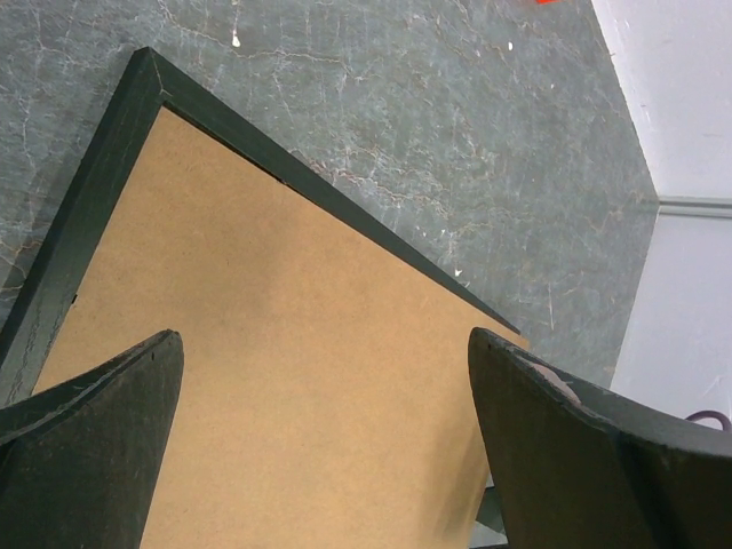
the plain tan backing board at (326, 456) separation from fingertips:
0.203 metres
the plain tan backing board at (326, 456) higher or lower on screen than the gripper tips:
lower
